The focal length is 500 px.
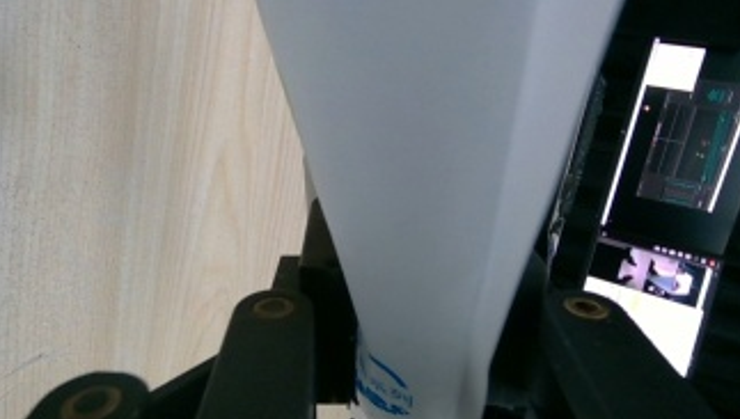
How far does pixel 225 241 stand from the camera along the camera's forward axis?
0.843ft

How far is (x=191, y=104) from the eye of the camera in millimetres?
212

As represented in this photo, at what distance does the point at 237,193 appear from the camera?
25.6 centimetres

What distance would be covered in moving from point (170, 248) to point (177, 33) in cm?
9.3

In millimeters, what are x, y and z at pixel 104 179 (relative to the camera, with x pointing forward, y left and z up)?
(182, 99, 11)

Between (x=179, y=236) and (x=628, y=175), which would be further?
(x=628, y=175)

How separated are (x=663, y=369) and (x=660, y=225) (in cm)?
165.8

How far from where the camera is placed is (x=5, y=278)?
6.27 inches

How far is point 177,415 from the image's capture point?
0.063 metres

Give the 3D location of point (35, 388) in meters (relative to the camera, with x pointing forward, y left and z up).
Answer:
(0.179, 0.123, -0.065)

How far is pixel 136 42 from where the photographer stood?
0.179m

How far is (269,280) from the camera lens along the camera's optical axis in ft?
1.007

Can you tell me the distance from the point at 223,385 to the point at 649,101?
1.667m

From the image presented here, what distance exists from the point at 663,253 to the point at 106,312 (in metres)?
1.630

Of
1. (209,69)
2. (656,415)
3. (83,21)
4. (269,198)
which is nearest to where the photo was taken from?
(656,415)

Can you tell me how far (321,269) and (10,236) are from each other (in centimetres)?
13.2

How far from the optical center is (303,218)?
32.8 cm

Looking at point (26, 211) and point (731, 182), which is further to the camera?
point (731, 182)

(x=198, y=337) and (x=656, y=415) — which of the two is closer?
(x=656, y=415)

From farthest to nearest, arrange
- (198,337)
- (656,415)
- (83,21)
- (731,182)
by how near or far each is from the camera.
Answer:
(731,182), (198,337), (83,21), (656,415)

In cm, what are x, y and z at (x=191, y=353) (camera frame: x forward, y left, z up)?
(25.4, 9.2, -7.4)

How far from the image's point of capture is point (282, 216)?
303 mm
